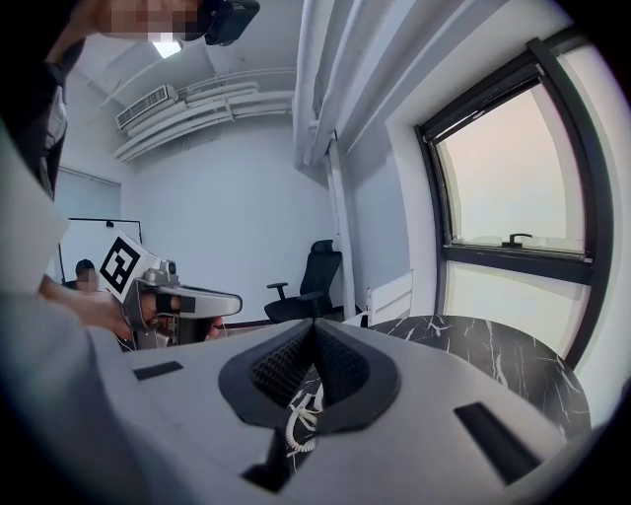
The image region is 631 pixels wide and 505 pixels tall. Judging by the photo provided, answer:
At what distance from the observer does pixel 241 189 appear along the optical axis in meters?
1.722

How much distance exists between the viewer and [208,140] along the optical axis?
158.7cm

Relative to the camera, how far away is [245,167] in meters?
1.705

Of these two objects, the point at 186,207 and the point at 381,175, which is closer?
the point at 381,175

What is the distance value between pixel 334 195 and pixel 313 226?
54.0 centimetres

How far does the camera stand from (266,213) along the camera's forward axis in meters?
1.787

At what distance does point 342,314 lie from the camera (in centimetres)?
195.1

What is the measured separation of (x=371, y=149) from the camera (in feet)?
3.344

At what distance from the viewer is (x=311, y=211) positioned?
6.097 ft

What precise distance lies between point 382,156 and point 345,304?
1.482m

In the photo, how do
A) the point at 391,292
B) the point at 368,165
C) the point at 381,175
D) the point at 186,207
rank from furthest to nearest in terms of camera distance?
the point at 186,207 → the point at 368,165 → the point at 381,175 → the point at 391,292

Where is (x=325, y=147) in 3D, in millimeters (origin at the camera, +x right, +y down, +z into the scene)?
(92, -1025, 1310)

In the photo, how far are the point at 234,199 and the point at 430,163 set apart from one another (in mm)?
2052

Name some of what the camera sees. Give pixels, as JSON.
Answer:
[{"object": "coiled cord", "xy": [301, 414]}]

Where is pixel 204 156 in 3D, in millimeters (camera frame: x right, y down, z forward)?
(-1581, -1332, 1606)

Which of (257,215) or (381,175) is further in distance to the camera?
(257,215)

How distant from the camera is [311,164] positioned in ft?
5.636

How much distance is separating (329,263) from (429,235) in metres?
0.986
